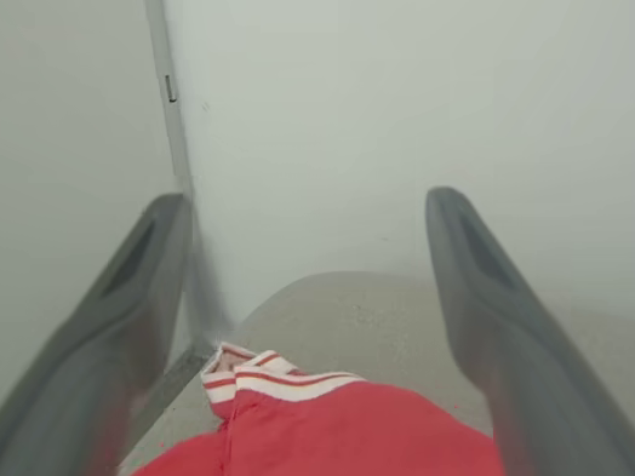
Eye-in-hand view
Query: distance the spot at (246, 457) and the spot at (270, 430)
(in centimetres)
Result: 1.9 centimetres
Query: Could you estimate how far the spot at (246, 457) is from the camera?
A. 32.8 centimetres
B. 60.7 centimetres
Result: A. 32.8 centimetres
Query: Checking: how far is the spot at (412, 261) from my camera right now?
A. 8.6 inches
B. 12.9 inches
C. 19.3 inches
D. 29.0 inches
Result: D. 29.0 inches
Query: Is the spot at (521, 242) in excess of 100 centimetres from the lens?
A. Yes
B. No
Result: B. No
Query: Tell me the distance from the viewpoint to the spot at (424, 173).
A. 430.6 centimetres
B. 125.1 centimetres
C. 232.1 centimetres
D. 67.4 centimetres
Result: D. 67.4 centimetres
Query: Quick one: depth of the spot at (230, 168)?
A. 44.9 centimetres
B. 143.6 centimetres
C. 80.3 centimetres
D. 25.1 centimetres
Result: C. 80.3 centimetres
